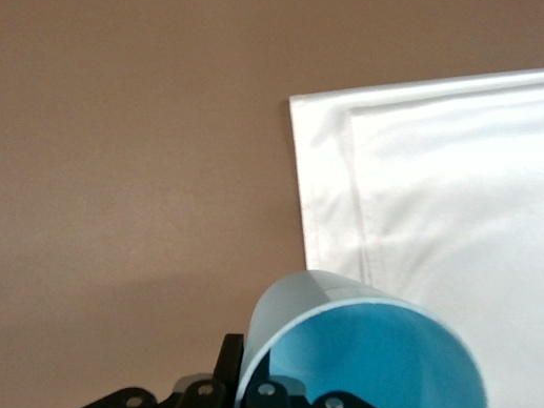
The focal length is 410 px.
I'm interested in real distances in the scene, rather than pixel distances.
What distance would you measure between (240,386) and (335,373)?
0.304 feet

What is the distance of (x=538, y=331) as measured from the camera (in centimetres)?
31.4

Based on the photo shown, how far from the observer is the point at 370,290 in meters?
0.140

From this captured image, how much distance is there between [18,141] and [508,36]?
15.64 inches

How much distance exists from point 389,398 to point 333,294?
0.229ft

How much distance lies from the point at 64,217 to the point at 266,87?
0.618ft

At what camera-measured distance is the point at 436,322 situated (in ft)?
0.430

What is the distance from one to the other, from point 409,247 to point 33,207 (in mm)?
296

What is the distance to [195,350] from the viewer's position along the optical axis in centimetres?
31.4

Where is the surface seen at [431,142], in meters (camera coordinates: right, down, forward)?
(0.125, -0.048, 0.319)

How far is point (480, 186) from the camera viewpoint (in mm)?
318

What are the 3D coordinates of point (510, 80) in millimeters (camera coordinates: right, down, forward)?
(188, -97, 322)

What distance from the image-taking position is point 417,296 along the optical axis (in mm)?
314

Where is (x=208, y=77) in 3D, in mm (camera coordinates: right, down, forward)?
(-50, -100, 323)

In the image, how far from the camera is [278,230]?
31.8 centimetres

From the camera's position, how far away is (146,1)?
326mm

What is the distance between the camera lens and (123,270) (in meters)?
0.317

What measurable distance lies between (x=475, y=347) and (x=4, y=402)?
1.215 ft
